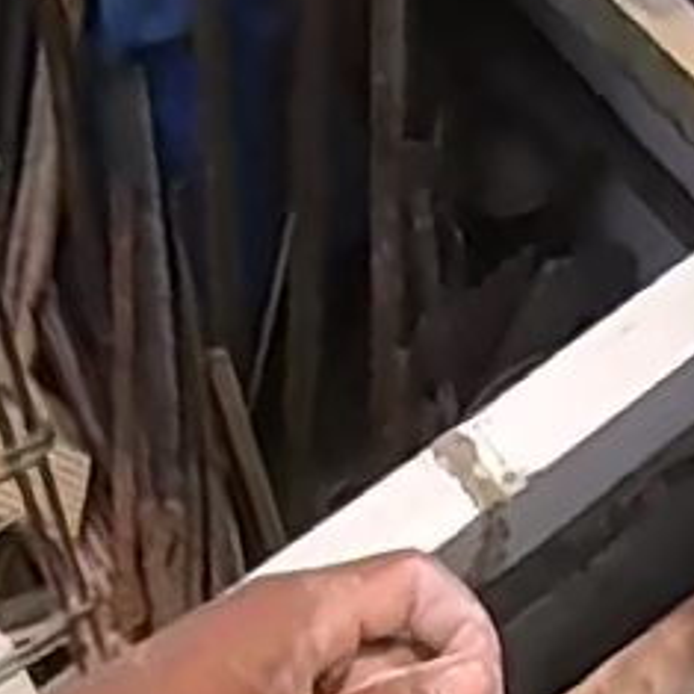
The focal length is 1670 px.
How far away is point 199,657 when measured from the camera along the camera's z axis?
0.444m

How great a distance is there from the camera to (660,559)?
77.98 inches

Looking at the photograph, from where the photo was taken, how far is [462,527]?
1385 mm

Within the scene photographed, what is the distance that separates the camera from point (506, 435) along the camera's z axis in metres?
1.387

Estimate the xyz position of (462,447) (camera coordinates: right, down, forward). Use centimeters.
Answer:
(9.5, 8.3, 138.0)

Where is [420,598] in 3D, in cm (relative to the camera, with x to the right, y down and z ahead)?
(2.1, 7.1, 47.1)

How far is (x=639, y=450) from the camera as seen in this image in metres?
1.504

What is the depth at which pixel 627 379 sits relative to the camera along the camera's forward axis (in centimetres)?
140.8

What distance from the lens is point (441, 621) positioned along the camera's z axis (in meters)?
0.473

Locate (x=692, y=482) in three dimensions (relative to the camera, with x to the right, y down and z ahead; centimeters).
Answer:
(40.3, 15.8, 194.3)

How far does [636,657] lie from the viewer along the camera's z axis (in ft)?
4.993

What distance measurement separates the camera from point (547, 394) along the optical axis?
1.416 meters
